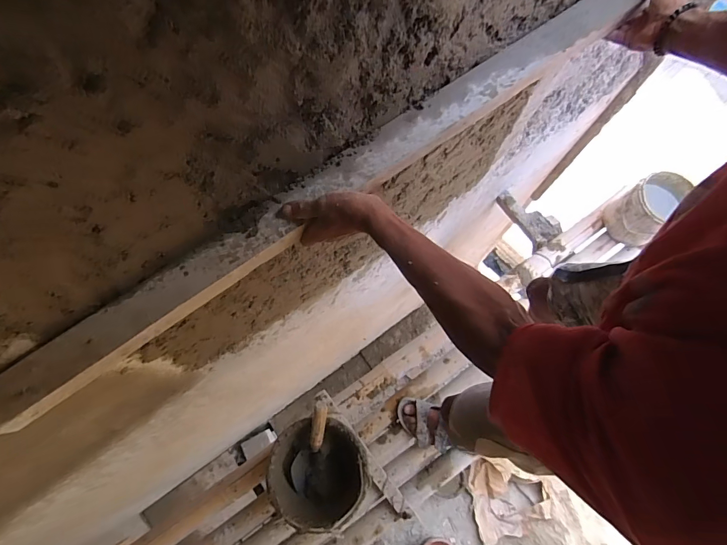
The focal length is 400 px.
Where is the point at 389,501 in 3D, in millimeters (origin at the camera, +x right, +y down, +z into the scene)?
(73, 643, 1118)

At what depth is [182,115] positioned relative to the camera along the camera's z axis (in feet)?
1.102

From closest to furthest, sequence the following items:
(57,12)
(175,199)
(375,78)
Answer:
(57,12)
(175,199)
(375,78)

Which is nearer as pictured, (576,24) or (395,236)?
(395,236)

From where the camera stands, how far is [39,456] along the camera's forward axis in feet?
2.531

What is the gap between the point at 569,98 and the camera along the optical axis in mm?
1161

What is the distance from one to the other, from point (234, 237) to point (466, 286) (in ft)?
0.956

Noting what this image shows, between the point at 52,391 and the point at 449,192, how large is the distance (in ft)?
2.980

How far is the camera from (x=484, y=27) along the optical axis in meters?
0.517

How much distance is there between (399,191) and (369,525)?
0.914 meters

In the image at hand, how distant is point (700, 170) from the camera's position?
2.074 metres

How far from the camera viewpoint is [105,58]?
26.4 cm

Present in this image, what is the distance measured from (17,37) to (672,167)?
8.845 ft

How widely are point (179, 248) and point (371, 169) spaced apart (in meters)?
0.264

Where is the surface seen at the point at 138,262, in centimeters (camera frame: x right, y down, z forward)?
(-25.7, -1.2, 45.6)

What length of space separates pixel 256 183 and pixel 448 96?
0.300m

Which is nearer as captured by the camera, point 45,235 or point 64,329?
point 45,235

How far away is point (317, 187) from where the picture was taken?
0.526 m

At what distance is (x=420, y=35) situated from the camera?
0.456 meters

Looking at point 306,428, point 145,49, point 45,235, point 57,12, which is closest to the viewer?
point 57,12

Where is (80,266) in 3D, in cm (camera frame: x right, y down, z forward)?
(-29.1, -0.6, 41.0)

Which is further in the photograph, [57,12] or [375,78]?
[375,78]

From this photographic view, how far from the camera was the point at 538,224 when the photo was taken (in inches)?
58.34
